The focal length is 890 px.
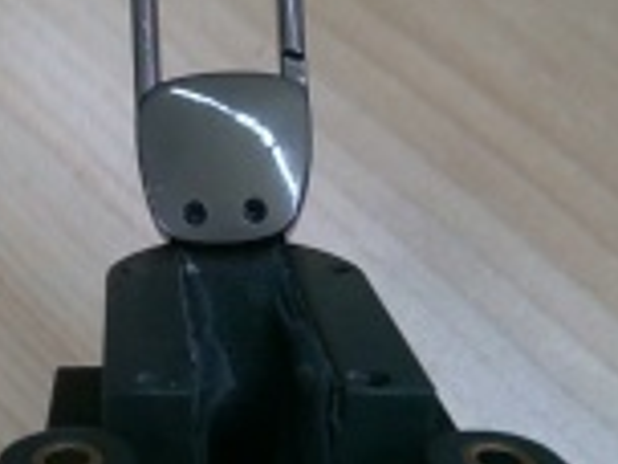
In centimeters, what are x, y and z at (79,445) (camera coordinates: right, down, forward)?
(-1.8, 1.7, 6.8)

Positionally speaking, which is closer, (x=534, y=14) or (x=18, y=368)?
(x=18, y=368)

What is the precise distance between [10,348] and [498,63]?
0.393ft

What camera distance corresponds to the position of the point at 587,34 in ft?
0.679

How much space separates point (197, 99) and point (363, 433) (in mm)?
34

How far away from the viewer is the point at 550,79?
20.2 centimetres

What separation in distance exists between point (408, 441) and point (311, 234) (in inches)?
4.26

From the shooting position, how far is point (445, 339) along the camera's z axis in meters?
0.178

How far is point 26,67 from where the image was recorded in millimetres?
189

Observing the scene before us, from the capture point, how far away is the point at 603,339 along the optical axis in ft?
0.596

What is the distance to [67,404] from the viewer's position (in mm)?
81

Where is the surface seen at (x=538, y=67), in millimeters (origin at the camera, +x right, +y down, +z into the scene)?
(48, -35, 203)

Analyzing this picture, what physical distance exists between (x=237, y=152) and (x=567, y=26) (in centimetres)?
14.4

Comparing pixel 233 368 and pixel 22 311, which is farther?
pixel 22 311

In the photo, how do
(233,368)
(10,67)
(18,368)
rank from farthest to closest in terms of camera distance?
(10,67) > (18,368) > (233,368)

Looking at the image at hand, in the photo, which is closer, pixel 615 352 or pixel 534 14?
pixel 615 352

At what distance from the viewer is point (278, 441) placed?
8.5cm

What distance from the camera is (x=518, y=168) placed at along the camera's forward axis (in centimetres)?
19.3

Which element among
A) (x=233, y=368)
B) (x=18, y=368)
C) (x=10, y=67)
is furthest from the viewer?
(x=10, y=67)

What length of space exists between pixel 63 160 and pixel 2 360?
4.4 cm

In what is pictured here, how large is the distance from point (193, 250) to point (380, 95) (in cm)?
11.8

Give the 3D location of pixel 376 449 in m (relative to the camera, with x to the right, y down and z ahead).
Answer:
(0.005, 0.018, 0.075)

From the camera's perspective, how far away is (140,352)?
0.076m
